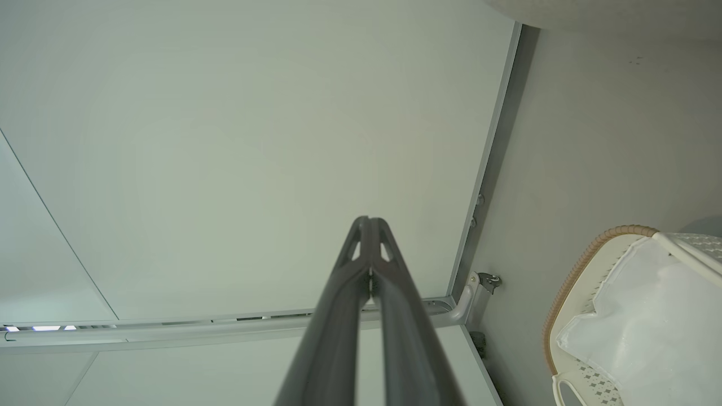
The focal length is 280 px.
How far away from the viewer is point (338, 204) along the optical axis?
790 mm

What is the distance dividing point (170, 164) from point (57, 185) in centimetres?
28.9

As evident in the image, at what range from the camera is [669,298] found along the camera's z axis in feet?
1.150

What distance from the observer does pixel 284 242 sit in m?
0.828

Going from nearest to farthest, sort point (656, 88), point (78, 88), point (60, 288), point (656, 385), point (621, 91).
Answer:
1. point (656, 385)
2. point (656, 88)
3. point (621, 91)
4. point (78, 88)
5. point (60, 288)

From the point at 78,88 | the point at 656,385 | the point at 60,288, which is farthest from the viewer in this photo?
the point at 60,288

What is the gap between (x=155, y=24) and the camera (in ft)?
1.739

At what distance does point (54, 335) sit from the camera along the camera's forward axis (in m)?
0.791

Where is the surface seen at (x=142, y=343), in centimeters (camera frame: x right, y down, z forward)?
(-66.1, 42.9, 81.3)

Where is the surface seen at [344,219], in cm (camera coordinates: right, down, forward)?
(-4.7, 5.0, 81.3)

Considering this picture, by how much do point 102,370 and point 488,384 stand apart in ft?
3.532

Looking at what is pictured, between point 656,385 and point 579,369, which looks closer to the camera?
point 656,385

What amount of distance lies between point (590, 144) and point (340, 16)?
557mm

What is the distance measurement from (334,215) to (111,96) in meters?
0.581

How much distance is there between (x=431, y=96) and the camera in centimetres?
66.2

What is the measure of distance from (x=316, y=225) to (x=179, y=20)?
56.3 centimetres

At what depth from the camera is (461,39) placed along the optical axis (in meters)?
0.606

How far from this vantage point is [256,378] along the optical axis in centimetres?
75.1

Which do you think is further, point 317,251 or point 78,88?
point 317,251

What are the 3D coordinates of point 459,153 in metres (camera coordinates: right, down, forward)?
(0.267, -0.130, 0.744)

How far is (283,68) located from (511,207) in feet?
2.234

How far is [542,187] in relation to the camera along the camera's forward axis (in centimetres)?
64.5

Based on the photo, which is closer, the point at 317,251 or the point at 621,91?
the point at 621,91
